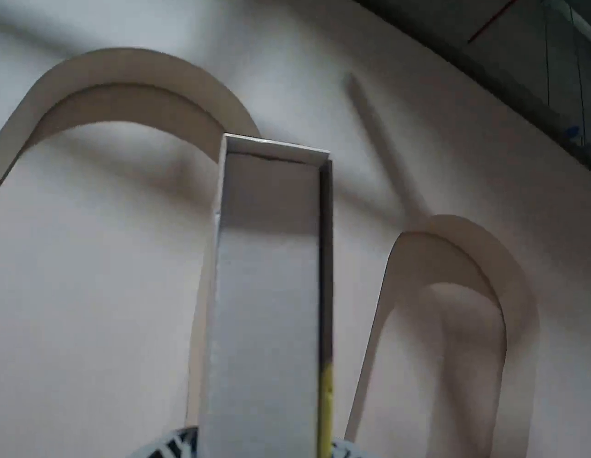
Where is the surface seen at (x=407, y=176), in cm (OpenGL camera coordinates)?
(43.8, 21.1, -180.9)

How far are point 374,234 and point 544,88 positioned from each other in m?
3.322

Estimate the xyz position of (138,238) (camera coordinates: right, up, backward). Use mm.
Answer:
(-517, -21, -1456)

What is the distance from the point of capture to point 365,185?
169.7cm

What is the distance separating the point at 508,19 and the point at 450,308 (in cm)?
287.9

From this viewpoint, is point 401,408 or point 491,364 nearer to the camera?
point 401,408

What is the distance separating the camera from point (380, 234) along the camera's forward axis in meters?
1.639

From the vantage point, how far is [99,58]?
148.8 centimetres

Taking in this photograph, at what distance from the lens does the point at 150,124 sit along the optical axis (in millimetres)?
1651

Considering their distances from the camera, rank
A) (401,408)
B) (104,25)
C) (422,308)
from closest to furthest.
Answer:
(104,25)
(401,408)
(422,308)

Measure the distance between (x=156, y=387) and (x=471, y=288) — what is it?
1.423 metres

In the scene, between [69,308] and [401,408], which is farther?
[401,408]

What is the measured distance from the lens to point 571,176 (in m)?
2.350

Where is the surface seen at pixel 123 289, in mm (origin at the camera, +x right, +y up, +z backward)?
(-544, -180, -1368)

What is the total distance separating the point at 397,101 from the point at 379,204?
0.529 meters

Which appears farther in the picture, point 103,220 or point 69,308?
point 103,220

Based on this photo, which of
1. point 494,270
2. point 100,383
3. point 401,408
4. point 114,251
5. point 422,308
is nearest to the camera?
point 100,383

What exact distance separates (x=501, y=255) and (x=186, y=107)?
4.701ft

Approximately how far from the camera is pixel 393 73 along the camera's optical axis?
201.6 cm

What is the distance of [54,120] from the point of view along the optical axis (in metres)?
1.504

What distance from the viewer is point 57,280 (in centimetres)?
129.7

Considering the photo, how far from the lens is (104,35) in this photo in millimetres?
1488

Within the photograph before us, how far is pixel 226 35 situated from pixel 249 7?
0.682ft
